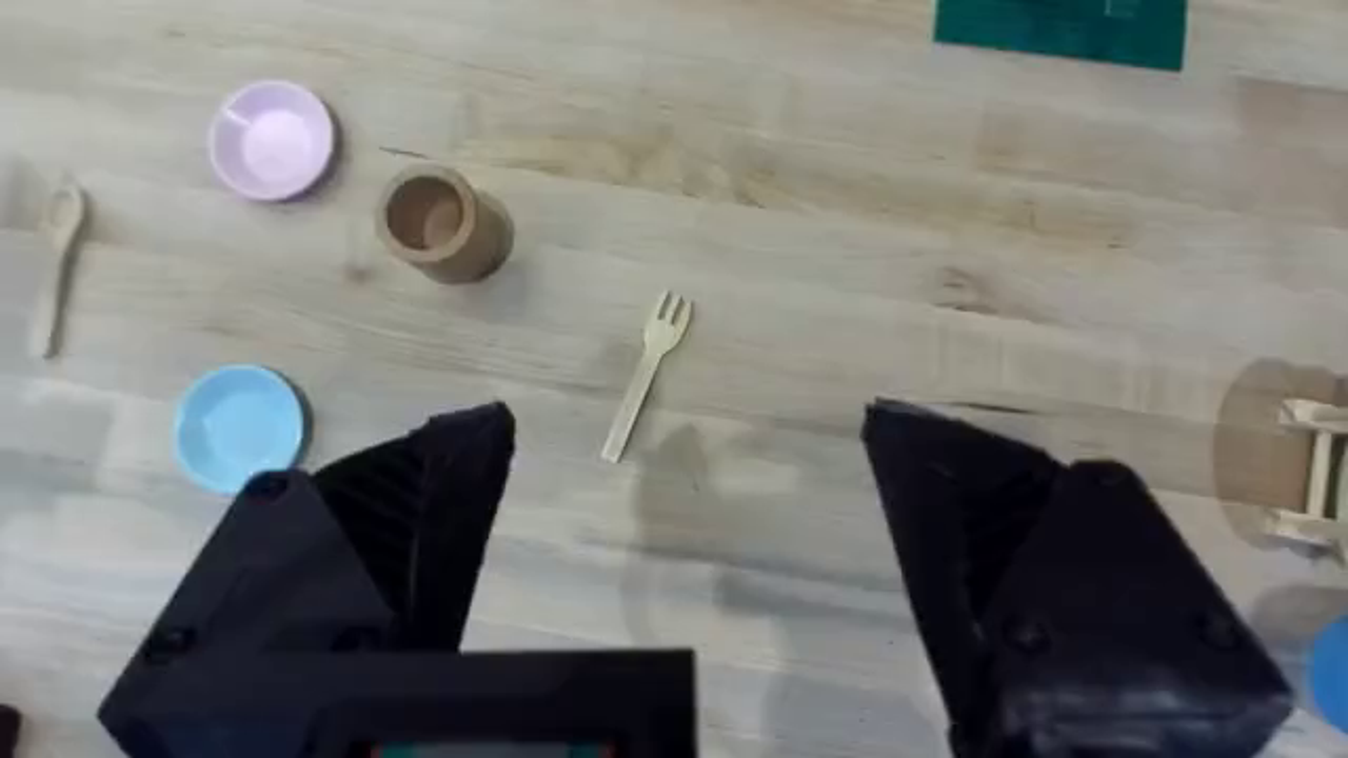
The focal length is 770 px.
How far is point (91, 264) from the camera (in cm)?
49.3
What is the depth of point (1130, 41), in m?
0.500
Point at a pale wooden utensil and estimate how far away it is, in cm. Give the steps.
Location: (68, 209)
Endpoints: (35, 354), (72, 181)
Span in pixels = √((72 − 35)² + (354 − 181)²) = 177 px
Physical span ≈ 11.4 cm
Distance from the camera = focal length × physical span ÷ span in pixels = 770 × 11.4 ÷ 177 = 49.6 cm
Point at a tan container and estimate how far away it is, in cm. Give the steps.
Location: (443, 224)
Endpoints: (390, 185), (496, 269)
Span in pixels = √((496 − 390)² + (269 − 185)²) = 135 px
Physical span ≈ 7.7 cm
Distance from the camera = focal length × physical span ÷ span in pixels = 770 × 7.7 ÷ 135 = 43.9 cm
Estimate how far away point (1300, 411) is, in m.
0.462
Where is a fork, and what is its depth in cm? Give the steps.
Location: (666, 325)
Endpoints: (601, 455), (680, 297)
Span in pixels = √((680 − 601)² + (455 − 297)²) = 177 px
Physical span ≈ 11.0 cm
Distance from the camera = focal length × physical span ÷ span in pixels = 770 × 11.0 ÷ 177 = 47.9 cm
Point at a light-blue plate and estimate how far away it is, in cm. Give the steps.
Location: (241, 409)
Endpoints: (178, 455), (296, 396)
Span in pixels = √((296 − 178)² + (455 − 396)²) = 132 px
Physical span ≈ 7.9 cm
Distance from the camera = focal length × physical span ÷ span in pixels = 770 × 7.9 ÷ 132 = 46.1 cm
